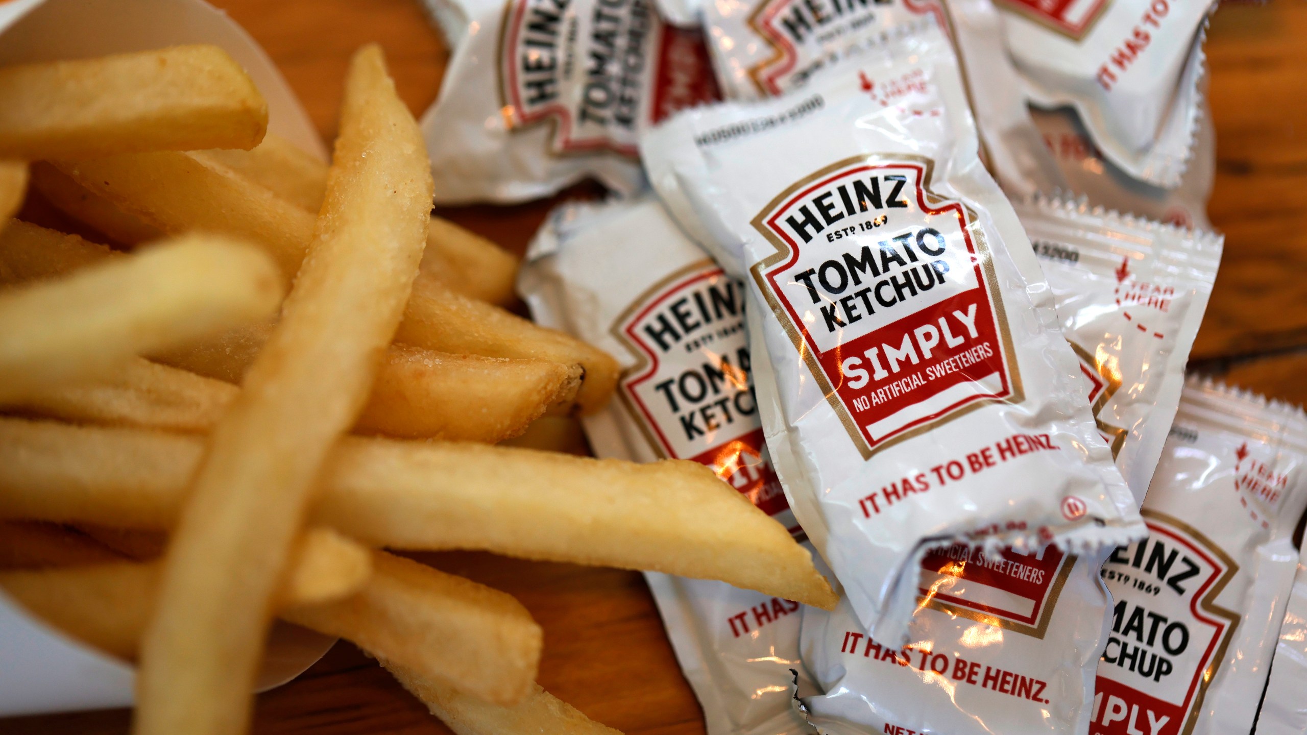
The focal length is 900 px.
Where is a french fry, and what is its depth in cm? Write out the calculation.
Location: (286, 242)
Edges: (63, 164), (616, 384)
Span in the image = sqrt((616 - 63)^2 + (384 - 164)^2) = 595 px
Real span ≈ 7.8 cm
Distance from the camera = focal length * real span / span in the image = 900 * 7.8 / 595 = 11.8 cm
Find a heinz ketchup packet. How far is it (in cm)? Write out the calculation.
Location: (893, 323)
Edges: (794, 98), (992, 548)
Span in the image = sqrt((992 - 794)^2 + (548 - 98)^2) = 492 px
Real span ≈ 7.1 cm
Distance from the camera = focal length * real span / span in the image = 900 * 7.1 / 492 = 13.0 cm
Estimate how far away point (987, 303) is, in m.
0.128
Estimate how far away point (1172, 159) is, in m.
0.160
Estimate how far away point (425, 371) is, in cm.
11.2
